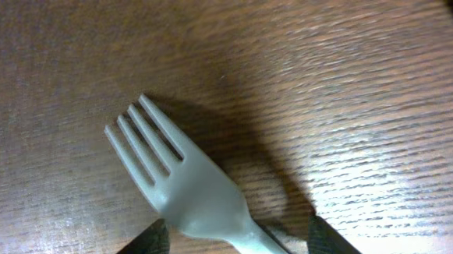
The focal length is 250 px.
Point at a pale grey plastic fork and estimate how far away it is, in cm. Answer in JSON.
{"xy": [196, 198], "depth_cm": 8.4}
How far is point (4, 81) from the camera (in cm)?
7.9
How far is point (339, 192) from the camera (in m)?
0.092
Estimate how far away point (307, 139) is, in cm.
8.5
